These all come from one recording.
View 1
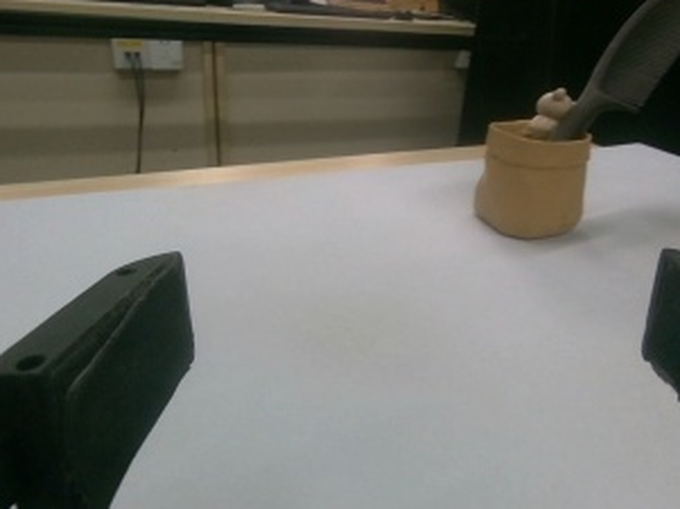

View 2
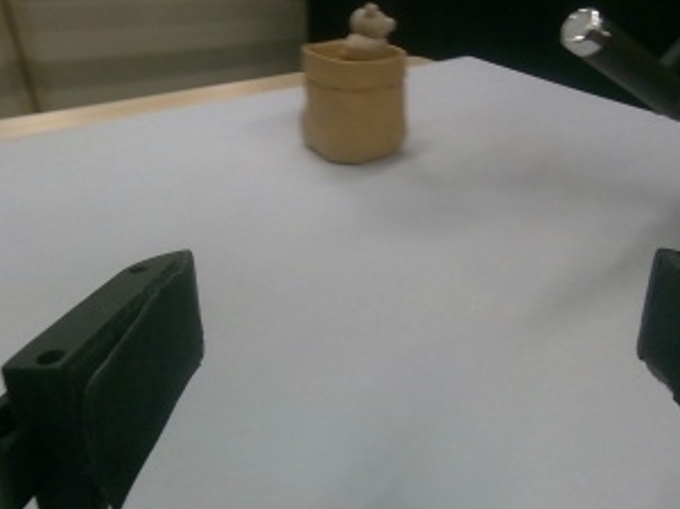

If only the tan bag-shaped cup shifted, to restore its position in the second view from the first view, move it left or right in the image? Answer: left
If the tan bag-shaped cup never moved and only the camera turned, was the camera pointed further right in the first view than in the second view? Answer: no
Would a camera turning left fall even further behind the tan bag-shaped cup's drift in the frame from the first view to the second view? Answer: no
